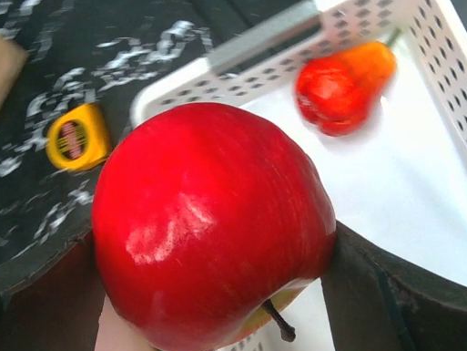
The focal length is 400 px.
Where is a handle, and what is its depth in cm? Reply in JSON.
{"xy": [297, 19], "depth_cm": 24.9}
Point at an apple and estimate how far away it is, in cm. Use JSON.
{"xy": [213, 219], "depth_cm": 9.8}
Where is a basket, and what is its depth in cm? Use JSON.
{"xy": [436, 187], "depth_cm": 29.1}
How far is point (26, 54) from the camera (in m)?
0.431
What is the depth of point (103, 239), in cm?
11.0
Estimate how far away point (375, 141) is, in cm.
30.7
